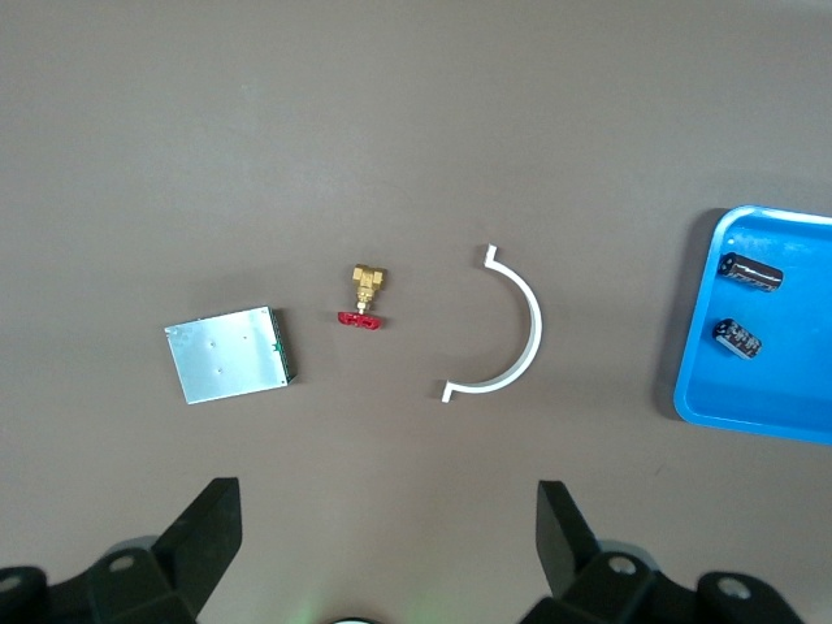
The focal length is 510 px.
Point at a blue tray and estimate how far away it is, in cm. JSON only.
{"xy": [775, 393], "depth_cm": 62.7}
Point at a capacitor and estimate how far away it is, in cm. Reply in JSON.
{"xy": [737, 267], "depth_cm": 57.7}
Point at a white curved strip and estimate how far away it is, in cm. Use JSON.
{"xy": [536, 332], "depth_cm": 60.1}
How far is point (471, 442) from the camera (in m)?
0.651
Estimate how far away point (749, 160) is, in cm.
58.5
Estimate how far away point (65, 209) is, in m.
0.613
